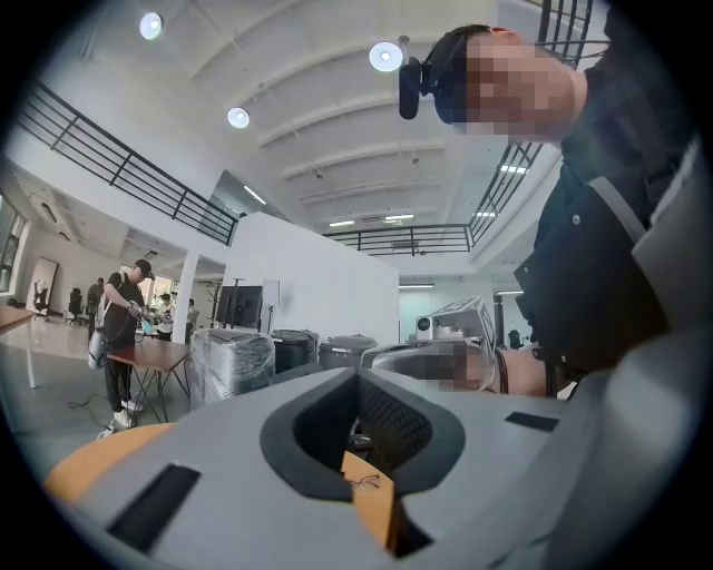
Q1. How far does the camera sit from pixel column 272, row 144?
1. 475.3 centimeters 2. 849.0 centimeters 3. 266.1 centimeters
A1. 1

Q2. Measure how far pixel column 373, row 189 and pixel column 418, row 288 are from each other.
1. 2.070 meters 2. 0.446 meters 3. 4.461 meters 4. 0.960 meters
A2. 3

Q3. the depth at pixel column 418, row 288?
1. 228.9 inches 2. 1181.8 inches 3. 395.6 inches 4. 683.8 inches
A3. 1

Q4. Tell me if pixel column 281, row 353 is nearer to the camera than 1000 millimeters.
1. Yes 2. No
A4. 2

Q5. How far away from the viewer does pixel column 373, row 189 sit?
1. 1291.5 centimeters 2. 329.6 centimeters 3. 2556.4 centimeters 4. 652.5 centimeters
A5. 4

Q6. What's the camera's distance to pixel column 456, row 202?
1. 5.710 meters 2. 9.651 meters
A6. 1

